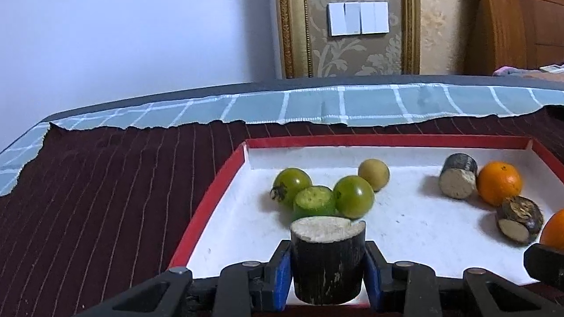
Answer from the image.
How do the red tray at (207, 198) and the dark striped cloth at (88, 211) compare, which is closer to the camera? That would be the red tray.
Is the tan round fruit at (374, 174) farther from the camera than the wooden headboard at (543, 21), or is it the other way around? The wooden headboard, by depth.
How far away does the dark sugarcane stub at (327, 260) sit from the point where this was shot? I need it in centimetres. Roughly 12.6 cm.
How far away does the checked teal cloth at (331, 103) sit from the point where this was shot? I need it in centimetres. That's 50.6 cm.
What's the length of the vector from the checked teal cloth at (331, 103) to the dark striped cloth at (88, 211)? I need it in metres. It comes to 0.373 m.
